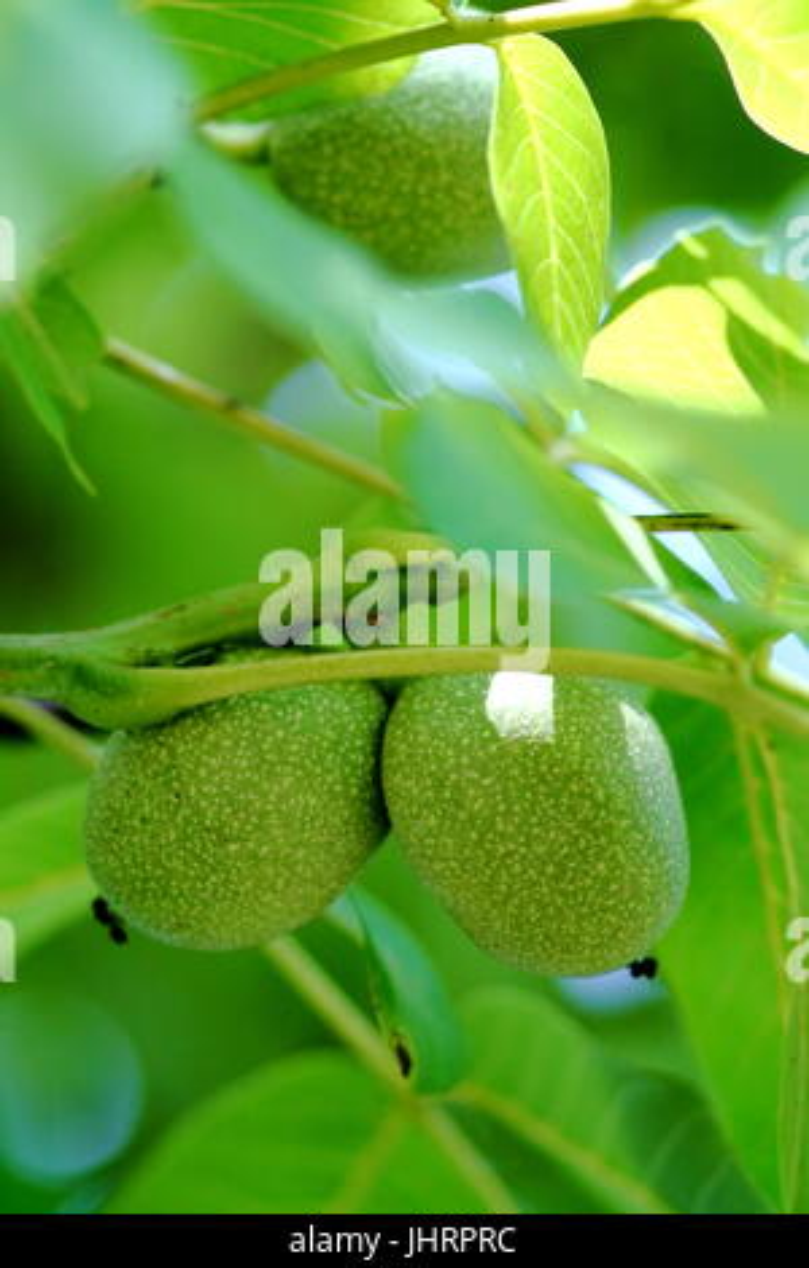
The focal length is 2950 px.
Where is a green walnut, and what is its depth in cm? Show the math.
Position in the image: (540, 816)
Edge pixels: (413, 683), (656, 940)
Span in pixels = √((656 - 413)² + (940 - 683)²) = 354 px
Actual span ≈ 5.7 cm
Distance from the camera = focal length · actual span / span in pixels = 2950 · 5.7 / 354 = 47.5 cm
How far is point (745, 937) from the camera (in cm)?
53.1
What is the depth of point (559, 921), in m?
0.478
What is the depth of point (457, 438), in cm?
35.4
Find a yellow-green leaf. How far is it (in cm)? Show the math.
Position in the image: (551, 190)
Edge pixels: (532, 36), (575, 360)
Span in pixels = √((575 - 532)² + (360 - 36)²) = 327 px
Actual span ≈ 5.1 cm
Distance from the camera = focal length · actual span / span in pixels = 2950 · 5.1 / 327 = 46.0 cm
